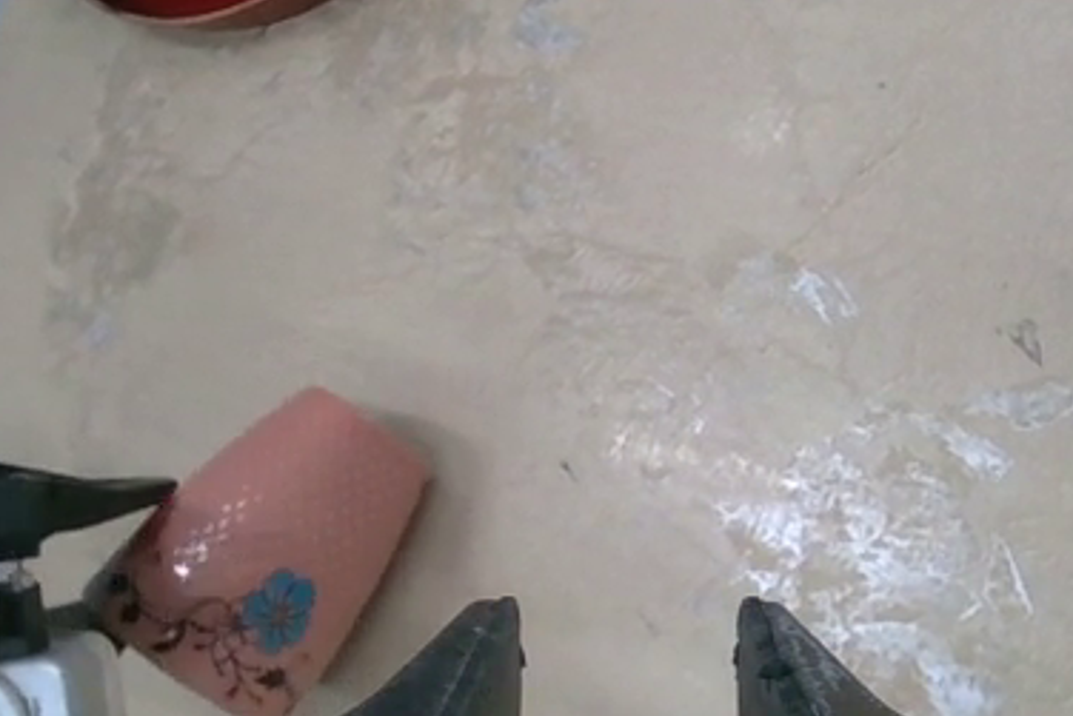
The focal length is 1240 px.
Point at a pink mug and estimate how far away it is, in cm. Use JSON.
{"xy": [232, 589], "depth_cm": 40.6}
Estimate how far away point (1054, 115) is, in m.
0.369
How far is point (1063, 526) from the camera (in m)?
0.352
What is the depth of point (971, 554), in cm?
36.4
